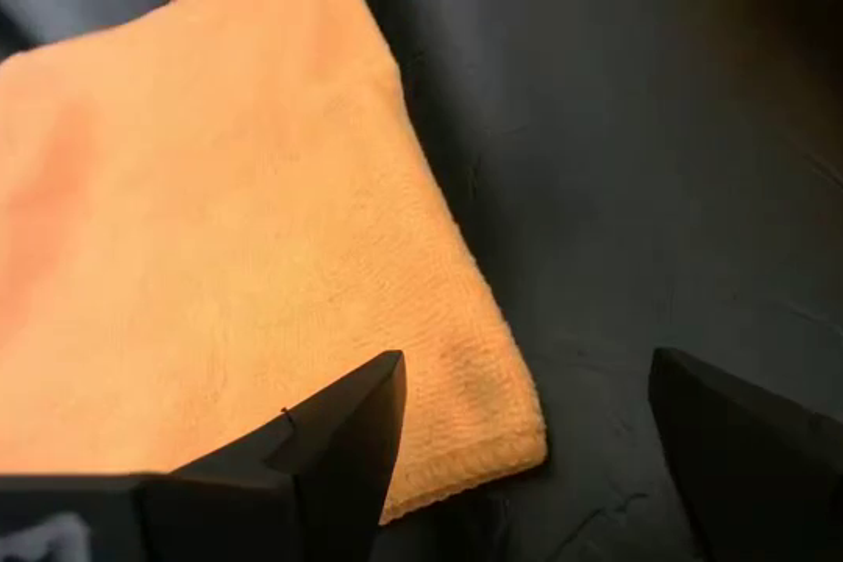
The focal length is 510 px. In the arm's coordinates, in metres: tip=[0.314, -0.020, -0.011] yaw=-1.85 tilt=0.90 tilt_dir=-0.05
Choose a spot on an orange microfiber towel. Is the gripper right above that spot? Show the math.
Orange microfiber towel: pixel (222, 250)
Going straight down, the gripper lands at: (526, 370)
Gap right in the picture ≈ -0.092 m
Gap up in the picture ≈ 0.046 m
Picture right, in the arm's axes = (cos(yaw), sin(yaw)) = (cos(-1.85), sin(-1.85)) = (-0.276, -0.961)
Picture up, in the arm's axes = (-sin(yaw), cos(yaw)) = (0.961, -0.276)
Move = gap right × picture right + gap up × picture up = -0.092 × (-0.276, -0.961) + 0.046 × (0.961, -0.276) = (0.070, 0.076) m
Target = tip + move = (0.314, -0.020) + (0.070, 0.076) = (0.384, 0.056) m
Distance to move = √(0.070² + 0.076²) = 0.103 m
Lined up (within 0.02 m)? 0.103 ≥ 0.02, so no
